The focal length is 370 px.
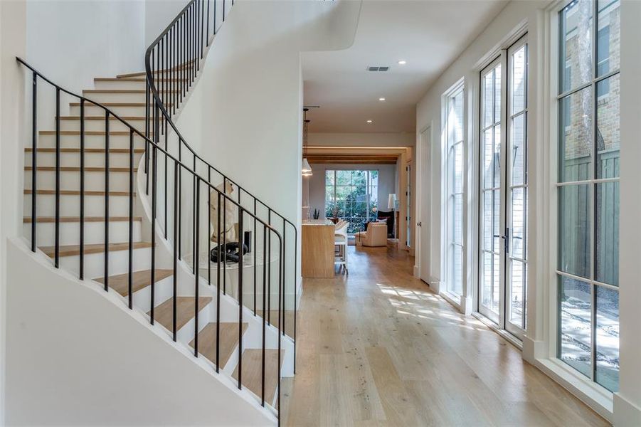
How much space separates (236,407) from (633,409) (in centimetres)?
192

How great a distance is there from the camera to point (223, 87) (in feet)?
14.0

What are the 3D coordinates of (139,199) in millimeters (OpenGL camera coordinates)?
(-1303, 100, -2688)

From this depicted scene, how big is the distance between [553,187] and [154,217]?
259 cm

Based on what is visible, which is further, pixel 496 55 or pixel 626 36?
pixel 496 55

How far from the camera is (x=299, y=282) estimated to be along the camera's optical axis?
4.84m

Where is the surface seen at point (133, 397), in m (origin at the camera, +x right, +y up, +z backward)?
(-0.89, -0.88, -1.79)

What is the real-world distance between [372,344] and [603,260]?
1748 millimetres

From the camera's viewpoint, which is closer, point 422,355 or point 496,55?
point 422,355

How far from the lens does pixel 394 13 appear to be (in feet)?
10.7

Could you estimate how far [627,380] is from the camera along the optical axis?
6.21ft

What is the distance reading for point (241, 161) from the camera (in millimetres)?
4266

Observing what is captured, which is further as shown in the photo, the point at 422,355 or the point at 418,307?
the point at 418,307

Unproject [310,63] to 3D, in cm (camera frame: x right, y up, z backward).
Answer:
(-12, 181, -452)

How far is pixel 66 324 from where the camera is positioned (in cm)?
178

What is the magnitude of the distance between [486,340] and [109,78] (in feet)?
15.2

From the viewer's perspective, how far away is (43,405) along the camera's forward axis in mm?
1786

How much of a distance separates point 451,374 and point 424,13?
2.93 m

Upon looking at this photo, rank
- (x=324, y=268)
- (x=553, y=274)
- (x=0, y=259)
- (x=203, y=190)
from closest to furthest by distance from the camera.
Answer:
(x=0, y=259), (x=553, y=274), (x=203, y=190), (x=324, y=268)

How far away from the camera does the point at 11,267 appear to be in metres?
1.77

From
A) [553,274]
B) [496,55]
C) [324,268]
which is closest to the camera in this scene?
[553,274]

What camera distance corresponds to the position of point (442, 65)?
4.51 metres

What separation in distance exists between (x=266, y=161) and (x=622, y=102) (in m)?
3.19
